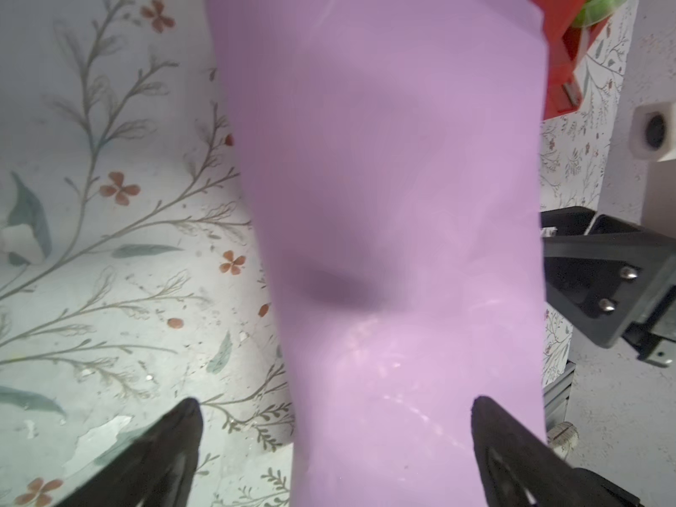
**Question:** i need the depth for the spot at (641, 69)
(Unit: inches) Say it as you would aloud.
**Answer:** nineteen inches

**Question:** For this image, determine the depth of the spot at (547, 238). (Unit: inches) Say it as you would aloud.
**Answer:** seven inches

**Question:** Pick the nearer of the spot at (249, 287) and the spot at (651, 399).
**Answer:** the spot at (249, 287)

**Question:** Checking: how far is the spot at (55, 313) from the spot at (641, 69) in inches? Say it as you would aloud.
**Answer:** thirty-two inches

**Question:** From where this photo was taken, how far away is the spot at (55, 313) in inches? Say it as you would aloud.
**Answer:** five inches

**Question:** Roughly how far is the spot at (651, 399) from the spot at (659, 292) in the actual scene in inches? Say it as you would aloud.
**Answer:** twenty-four inches

